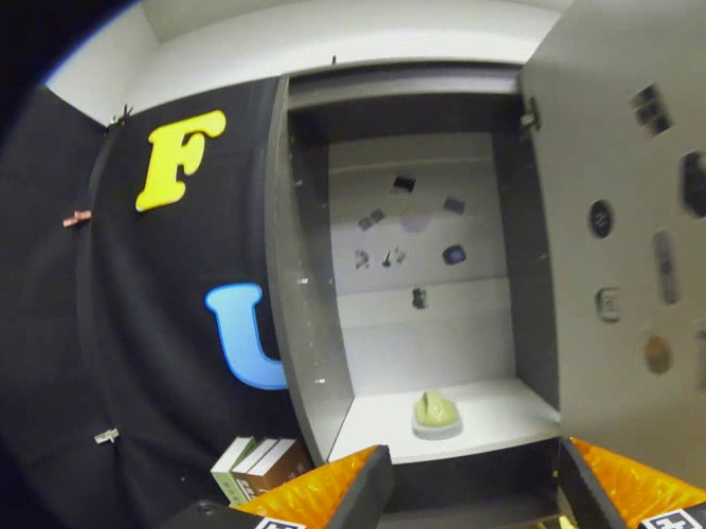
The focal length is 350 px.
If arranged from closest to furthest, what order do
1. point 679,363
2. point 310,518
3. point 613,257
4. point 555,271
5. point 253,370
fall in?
point 310,518
point 679,363
point 613,257
point 555,271
point 253,370

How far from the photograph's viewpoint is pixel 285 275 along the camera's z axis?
43.8 cm

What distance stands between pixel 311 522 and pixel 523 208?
58.0 centimetres

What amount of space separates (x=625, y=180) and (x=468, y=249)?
1.482 ft

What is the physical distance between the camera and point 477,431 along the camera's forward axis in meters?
0.43

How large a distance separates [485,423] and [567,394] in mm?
155

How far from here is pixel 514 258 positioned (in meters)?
0.59

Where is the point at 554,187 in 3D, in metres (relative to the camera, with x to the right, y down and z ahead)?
(0.231, -0.114, 0.358)

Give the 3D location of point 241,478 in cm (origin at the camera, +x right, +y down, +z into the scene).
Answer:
(-20.4, 34.5, 41.5)

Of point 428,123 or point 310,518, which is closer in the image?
point 310,518

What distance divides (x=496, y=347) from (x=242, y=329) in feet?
1.92

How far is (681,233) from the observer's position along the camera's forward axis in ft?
0.53

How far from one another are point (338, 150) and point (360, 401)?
59.0cm

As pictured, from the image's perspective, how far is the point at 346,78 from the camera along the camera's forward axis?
45.6 centimetres

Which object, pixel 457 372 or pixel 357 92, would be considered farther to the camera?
pixel 457 372

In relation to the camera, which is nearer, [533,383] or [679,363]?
[679,363]

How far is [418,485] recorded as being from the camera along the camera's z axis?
0.56m

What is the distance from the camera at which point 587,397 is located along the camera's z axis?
0.30 m

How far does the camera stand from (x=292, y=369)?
0.41 meters

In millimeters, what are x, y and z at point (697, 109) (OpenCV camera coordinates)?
(206, -137, 123)

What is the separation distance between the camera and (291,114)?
47.5 centimetres

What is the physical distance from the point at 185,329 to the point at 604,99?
94.5 centimetres

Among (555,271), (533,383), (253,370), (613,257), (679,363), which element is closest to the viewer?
(679,363)
